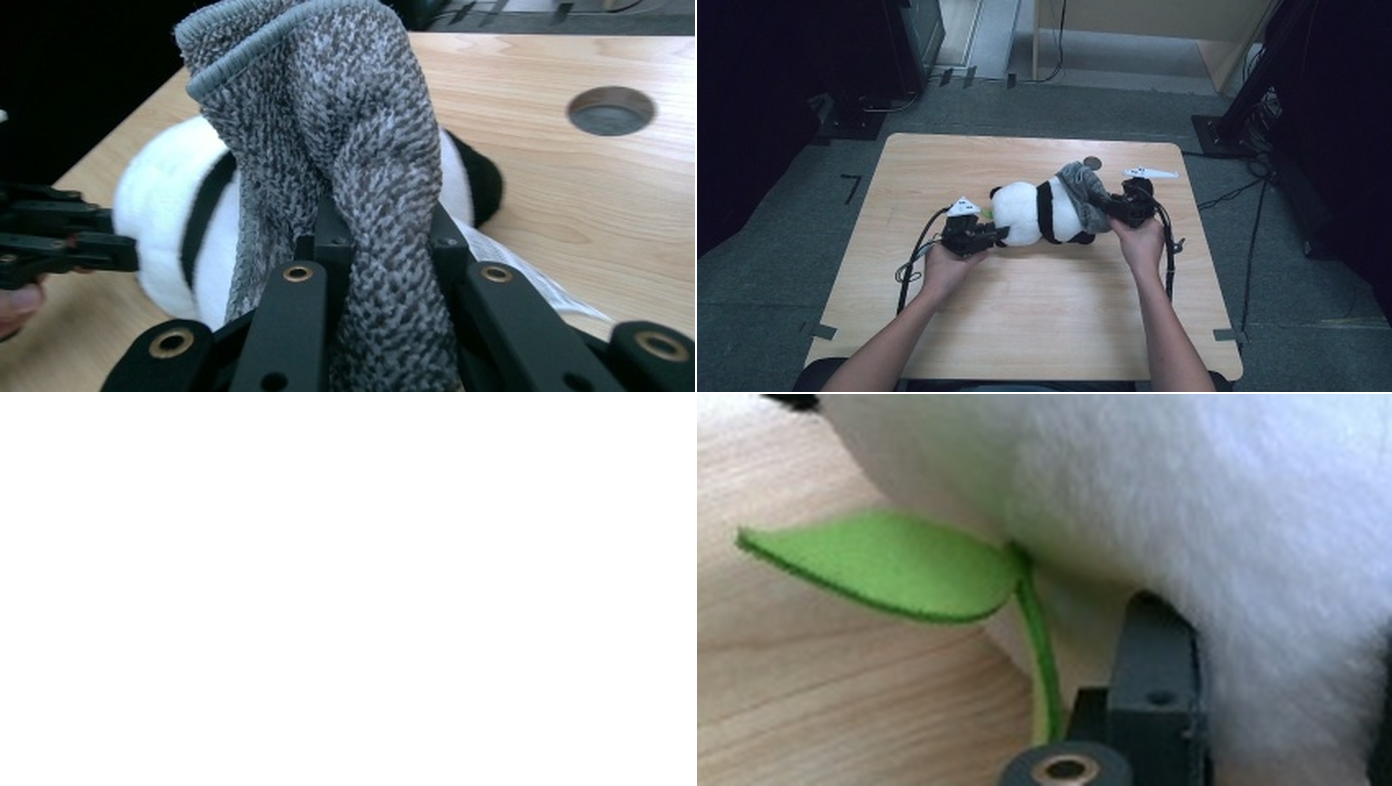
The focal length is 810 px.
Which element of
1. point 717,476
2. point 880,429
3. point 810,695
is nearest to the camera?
point 880,429

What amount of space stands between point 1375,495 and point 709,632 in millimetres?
126

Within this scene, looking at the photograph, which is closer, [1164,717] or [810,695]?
[1164,717]

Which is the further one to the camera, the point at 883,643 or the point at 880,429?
the point at 883,643

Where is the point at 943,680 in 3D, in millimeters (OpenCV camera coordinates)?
(-19, 18, 161)

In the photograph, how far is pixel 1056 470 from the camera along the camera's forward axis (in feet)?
0.30

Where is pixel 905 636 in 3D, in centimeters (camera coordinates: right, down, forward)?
(-2.6, 0.9, 16.6)

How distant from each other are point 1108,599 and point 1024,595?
0.51 inches

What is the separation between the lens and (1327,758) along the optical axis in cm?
9.1

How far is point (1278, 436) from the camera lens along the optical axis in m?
0.08

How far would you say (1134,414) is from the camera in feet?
0.28

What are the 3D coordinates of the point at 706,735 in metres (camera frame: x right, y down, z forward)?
(-0.056, 0.025, 0.149)

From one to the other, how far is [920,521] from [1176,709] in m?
0.05

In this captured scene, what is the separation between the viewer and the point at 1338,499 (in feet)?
0.27

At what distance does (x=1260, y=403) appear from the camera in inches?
3.17

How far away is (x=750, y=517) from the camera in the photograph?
0.18 metres

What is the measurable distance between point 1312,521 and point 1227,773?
1.31 inches

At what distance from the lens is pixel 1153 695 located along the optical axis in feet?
0.25

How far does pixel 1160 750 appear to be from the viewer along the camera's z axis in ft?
0.24

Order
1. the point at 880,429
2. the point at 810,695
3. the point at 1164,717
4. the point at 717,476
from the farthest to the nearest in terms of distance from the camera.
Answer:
the point at 717,476
the point at 810,695
the point at 880,429
the point at 1164,717

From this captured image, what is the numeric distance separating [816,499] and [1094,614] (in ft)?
0.32

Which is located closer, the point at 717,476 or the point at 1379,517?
the point at 1379,517
